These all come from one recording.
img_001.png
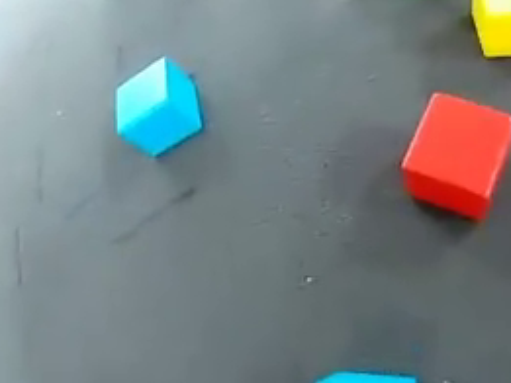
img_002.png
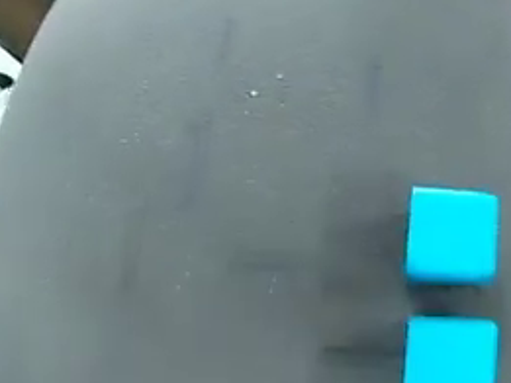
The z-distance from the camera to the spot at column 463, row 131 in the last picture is 0.168 m.
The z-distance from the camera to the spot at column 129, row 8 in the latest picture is 0.283 m.
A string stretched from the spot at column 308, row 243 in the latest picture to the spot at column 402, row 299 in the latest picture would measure 0.047 m.
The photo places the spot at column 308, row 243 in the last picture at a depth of 0.175 m.
